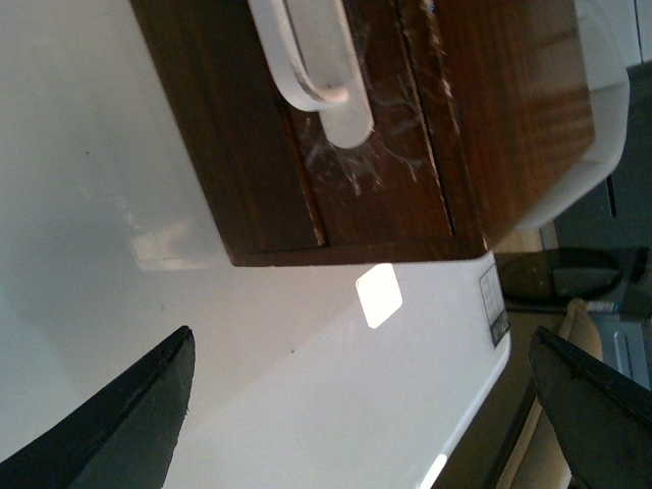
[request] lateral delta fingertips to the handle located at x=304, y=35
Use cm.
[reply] 1.9 centimeters left
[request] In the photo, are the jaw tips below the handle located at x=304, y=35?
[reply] yes
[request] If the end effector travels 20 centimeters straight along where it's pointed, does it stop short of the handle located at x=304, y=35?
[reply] no
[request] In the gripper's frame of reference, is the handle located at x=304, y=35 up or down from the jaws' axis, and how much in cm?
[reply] 6.2 centimeters up
